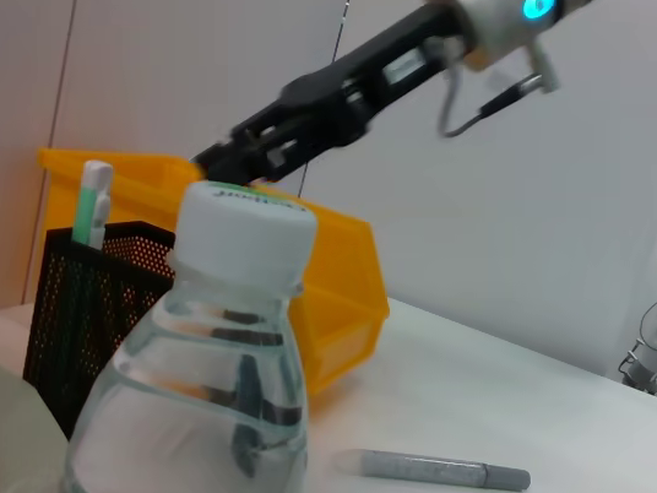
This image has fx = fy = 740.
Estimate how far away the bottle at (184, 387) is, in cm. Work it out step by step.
Physical size ≈ 4.9 cm
Edge pixels: (102, 372), (305, 411)
Size in the image = √((305 - 102)² + (411 - 372)²) = 207 px
Distance = focal length × physical size / size in the image = 740 × 4.9 / 207 = 17.5 cm
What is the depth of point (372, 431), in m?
0.50
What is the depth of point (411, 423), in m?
0.53
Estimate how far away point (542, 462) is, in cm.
52.4
